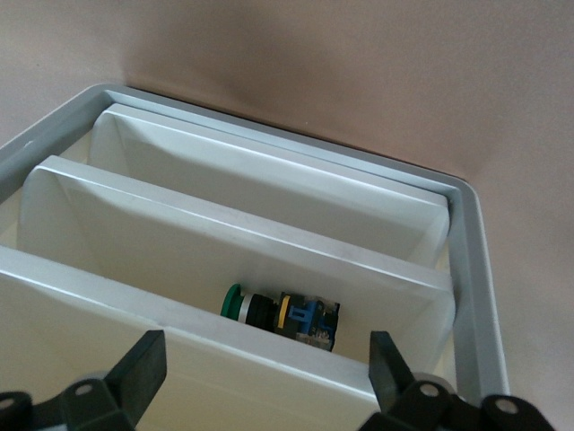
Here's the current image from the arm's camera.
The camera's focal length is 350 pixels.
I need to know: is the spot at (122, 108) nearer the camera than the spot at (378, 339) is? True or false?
false
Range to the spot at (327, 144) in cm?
24.4
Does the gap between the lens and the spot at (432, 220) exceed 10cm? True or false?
true
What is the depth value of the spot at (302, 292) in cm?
23.1
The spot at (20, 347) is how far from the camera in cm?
20.9
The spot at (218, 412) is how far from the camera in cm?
21.3
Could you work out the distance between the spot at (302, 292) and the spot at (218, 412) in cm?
9.0
